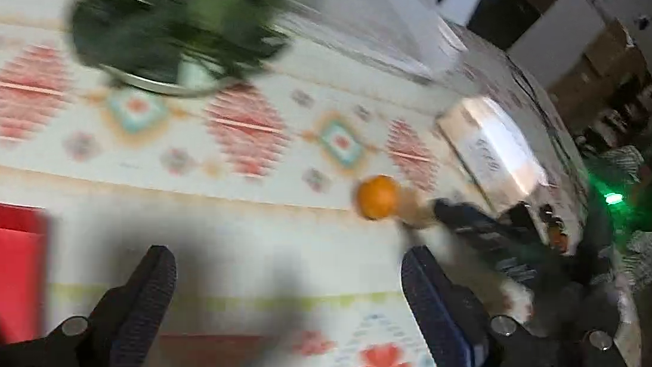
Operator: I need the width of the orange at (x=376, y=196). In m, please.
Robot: 0.034
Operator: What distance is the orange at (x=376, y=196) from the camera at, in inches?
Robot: 11.0
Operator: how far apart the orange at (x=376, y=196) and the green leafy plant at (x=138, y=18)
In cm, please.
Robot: 22.3
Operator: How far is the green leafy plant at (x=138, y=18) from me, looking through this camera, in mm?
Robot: 231
